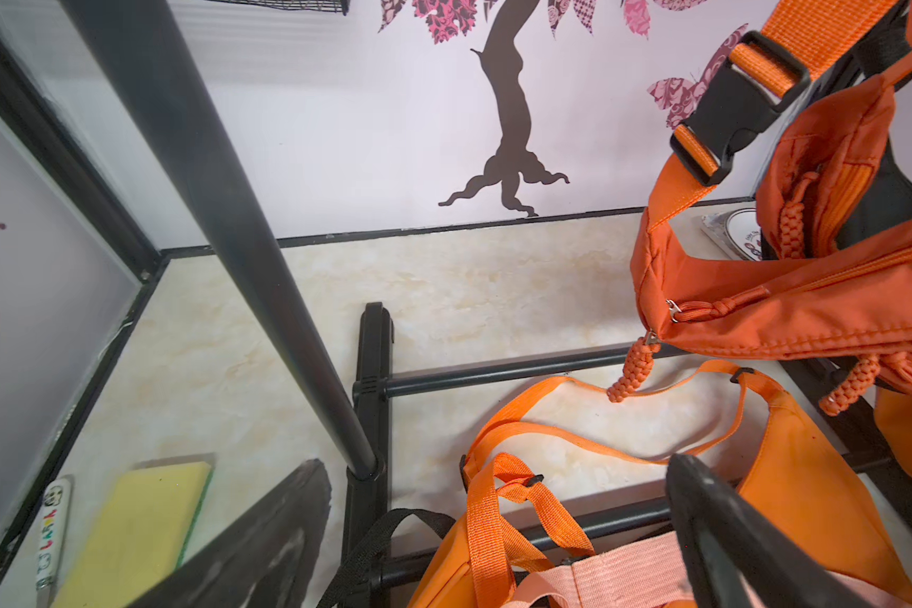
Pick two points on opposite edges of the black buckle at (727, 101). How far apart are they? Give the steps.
Real size ≈ 3.7 cm
Edges: (709, 84), (761, 132)
Size in pixels = √((761 − 709)² + (132 − 84)²) = 71 px
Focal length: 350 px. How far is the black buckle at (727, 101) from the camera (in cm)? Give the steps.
Distance from the camera = focal length × real size ÷ size in pixels = 350 × 3.7 ÷ 71 = 18.2 cm
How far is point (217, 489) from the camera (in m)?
0.342
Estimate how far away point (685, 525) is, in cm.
7.8
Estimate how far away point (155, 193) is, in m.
0.501
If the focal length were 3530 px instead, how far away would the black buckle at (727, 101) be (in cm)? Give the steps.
Distance from the camera = focal length × real size ÷ size in pixels = 3530 × 3.7 ÷ 71 = 184.0 cm
